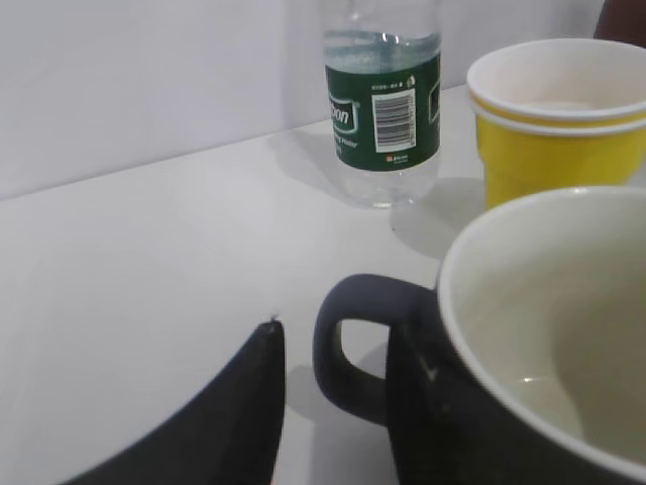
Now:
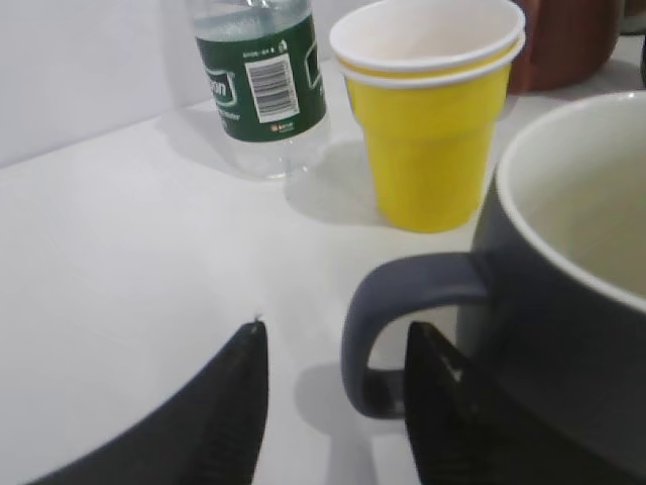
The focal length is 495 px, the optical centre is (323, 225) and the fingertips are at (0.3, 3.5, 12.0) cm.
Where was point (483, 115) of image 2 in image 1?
[618, 172]
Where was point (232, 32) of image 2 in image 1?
[362, 64]
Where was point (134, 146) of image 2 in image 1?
[246, 161]
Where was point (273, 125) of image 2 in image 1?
[388, 156]
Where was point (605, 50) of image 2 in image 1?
out of view
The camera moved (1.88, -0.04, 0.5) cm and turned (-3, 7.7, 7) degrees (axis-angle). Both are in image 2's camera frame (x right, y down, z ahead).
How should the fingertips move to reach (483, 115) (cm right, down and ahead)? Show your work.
In image 1: (618, 172)
Lens distortion: small
Corrected for the turn = (618, 172) rotated by (3, -7.7, -7) degrees = (527, 120)
Disparity in x = 527 - 483 = 44 px
Pixels from centre = 527 - 323 = 204 px
Depth = (focal length × move right - pixels from centre × move ahead) / disparity = (495 × 1.88 - 204 × 0.5) / 44 = (930.6 - 102) / 44 = 828.6 / 44 = 18.8 cm
Right of the camera = (x - centre x) × depth / focal length = (483 - 323) × 18.8 / 495 = 6.1 cm
Down from the camera = (y - centre y) × depth / focal length = (115 - 225) × 18.8 / 495 = -4.2 cm
Offset = (right, down, depth) - fingertips = (6.1, -4.2, 18.8) - (0.3, 3.5, 12.0) = (5.8, -7.7, 6.8) cm
Between the fingers? no
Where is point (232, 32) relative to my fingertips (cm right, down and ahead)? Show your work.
In image 1: (362, 64)
Lens distortion: small
Corrected for the turn = (362, 64) rotated by (3, -7.7, -7) degrees = (274, 35)
Disparity in x = 274 - 232 = 42 px
Pixels from centre = 274 - 323 = -49 px
Depth = (focal length × move right - pixels from centre × move ahead) / disparity = (495 × 1.88 - (-49) × 0.5) / 42 = (930.6 - (-24.5)) / 42 = 955.1 / 42 = 22.7 cm
Right of the camera = (x - centre x) × depth / focal length = (232 - 323) × 22.7 / 495 = -4.2 cm
Down from the camera = (y - centre y) × depth / focal length = (32 - 225) × 22.7 / 495 = -8.9 cm
Offset = (right, down, depth) - fingertips = (-4.2, -8.9, 22.7) - (0.3, 3.5, 12.0) = (-4.5, -12.4, 10.7) cm
Between the fingers? no
